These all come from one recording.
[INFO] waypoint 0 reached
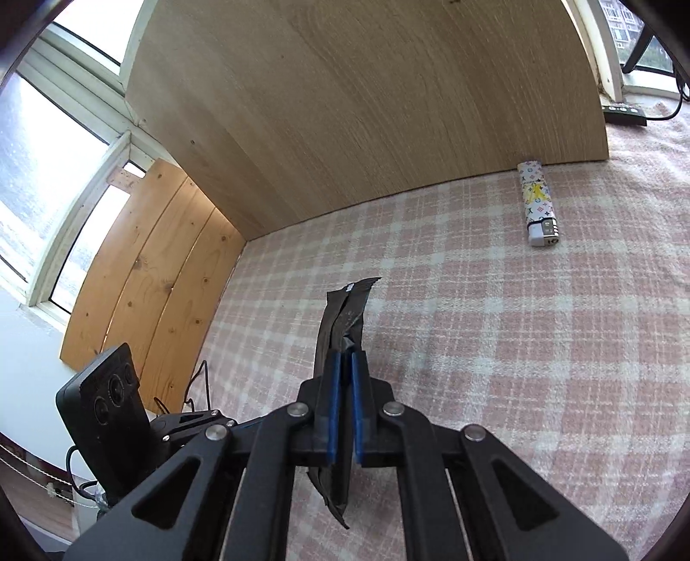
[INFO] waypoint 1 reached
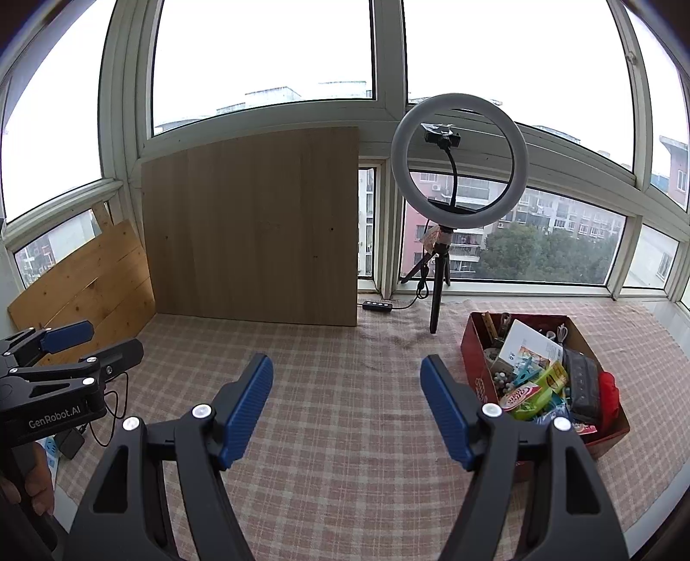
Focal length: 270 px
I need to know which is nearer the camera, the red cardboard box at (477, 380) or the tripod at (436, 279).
Out of the red cardboard box at (477, 380) and the tripod at (436, 279), closest to the camera is the red cardboard box.
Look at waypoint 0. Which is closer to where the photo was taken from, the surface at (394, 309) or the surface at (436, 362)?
Comparing how far the surface at (394, 309) and the surface at (436, 362) are from the camera, the nearer is the surface at (436, 362).
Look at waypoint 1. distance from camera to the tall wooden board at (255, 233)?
The tall wooden board at (255, 233) sits 0.515 m from the camera.
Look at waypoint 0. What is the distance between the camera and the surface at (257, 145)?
From where the picture was taken, the surface at (257, 145) is about 0.277 m away.
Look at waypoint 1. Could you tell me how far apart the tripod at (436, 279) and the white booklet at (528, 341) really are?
The real-world distance between the tripod at (436, 279) and the white booklet at (528, 341) is approximately 0.228 m.
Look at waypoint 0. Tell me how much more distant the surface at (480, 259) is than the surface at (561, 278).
The front-to-back separation from the surface at (561, 278) back to the surface at (480, 259) is 0.047 m.
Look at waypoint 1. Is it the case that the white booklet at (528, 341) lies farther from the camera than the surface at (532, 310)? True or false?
false
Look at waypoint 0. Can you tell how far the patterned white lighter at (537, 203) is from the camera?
Measured from the camera, the patterned white lighter at (537, 203) is 0.145 m away.
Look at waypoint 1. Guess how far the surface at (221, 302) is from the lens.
In camera coordinates, the surface at (221, 302) has a depth of 0.572 m.
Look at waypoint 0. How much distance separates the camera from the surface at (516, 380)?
The estimated depth of the surface at (516, 380) from the camera is 0.120 m.
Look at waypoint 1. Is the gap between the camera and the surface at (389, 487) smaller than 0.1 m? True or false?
false
